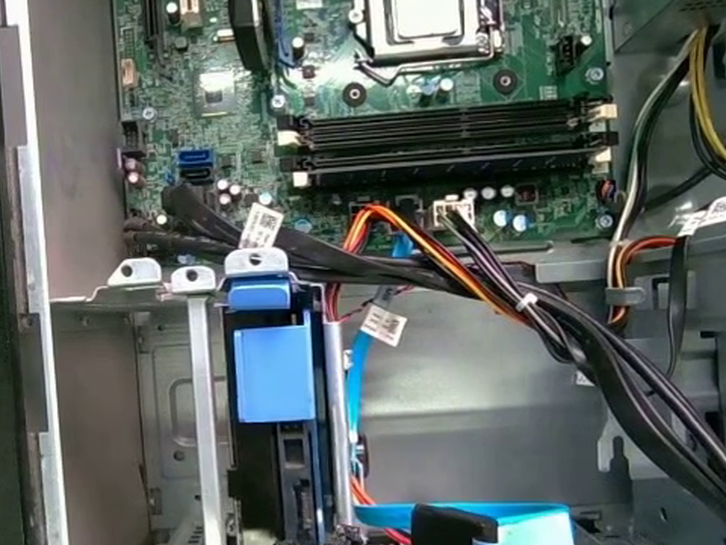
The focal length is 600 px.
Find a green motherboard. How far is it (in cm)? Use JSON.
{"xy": [191, 94], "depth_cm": 30.4}
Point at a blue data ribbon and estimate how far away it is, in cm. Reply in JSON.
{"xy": [534, 529], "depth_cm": 12.1}
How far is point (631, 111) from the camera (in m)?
0.300
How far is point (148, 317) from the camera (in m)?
0.321
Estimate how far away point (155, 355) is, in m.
0.322
